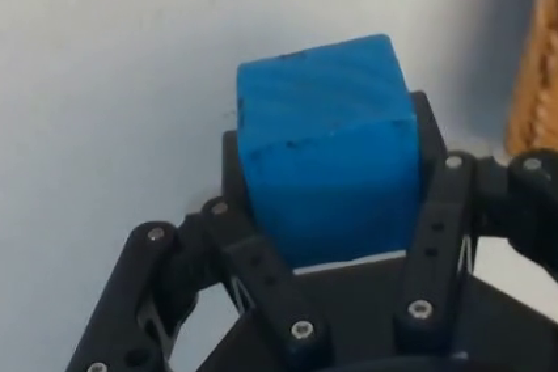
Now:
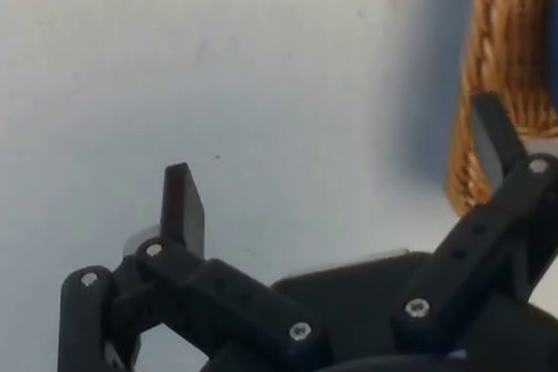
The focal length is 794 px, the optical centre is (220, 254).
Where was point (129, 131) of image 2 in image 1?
[134, 81]
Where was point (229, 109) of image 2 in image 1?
[251, 55]
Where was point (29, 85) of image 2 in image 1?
[20, 26]
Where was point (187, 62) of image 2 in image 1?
out of view
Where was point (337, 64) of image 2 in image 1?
[378, 3]
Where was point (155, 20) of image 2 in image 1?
out of view
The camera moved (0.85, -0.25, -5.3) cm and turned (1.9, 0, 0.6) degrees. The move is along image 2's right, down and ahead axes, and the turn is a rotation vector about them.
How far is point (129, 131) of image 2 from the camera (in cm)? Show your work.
Same point in image 1: (134, 81)
Lens distortion: small
Corrected for the turn = (134, 81) rotated by (-1.9, 0, -0.6) degrees = (133, 109)
Disparity in y = 109 - 131 = -22 px
Pixels from centre = 109 - 254 = -145 px
Depth = (focal length × move down - pixels from centre × move ahead) / disparity = (794 × (-0.25) - (-145) × (-5.3)) / (-22) = (-198.5 - 768.5) / (-22) = -967 / (-22) = 44.0 cm
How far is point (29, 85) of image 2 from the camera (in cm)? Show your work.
Same point in image 1: (20, 26)
Lens distortion: small
Corrected for the turn = (20, 26) rotated by (-1.9, 0, -0.6) degrees = (20, 56)
Disparity in y = 56 - 85 = -29 px
Pixels from centre = 56 - 254 = -198 px
Depth = (focal length × move down - pixels from centre × move ahead) / disparity = (794 × (-0.25) - (-198) × (-5.3)) / (-29) = (-198.5 - 1049.4) / (-29) = -1247.9 / (-29) = 43.0 cm
